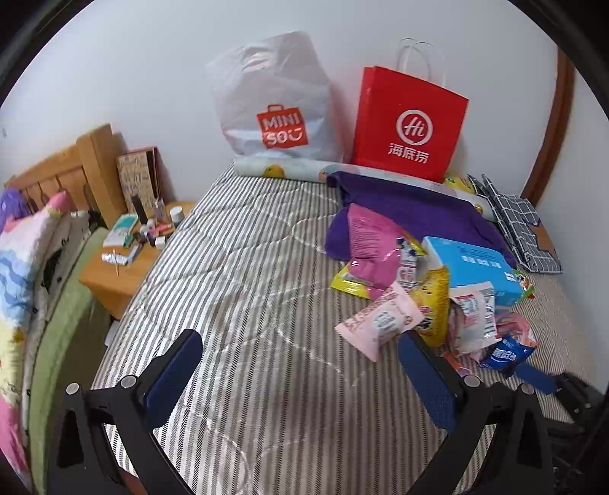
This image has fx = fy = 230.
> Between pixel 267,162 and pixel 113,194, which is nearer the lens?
Pixel 267,162.
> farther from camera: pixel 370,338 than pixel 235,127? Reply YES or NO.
NO.
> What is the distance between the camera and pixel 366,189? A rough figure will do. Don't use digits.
Seventeen inches.
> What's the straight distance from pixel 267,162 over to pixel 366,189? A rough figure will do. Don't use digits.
Eight inches.
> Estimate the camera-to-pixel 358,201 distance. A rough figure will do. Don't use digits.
Sixteen inches.
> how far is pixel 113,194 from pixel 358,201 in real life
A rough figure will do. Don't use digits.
Twenty-nine inches.
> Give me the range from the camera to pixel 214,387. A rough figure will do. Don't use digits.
Seven inches.
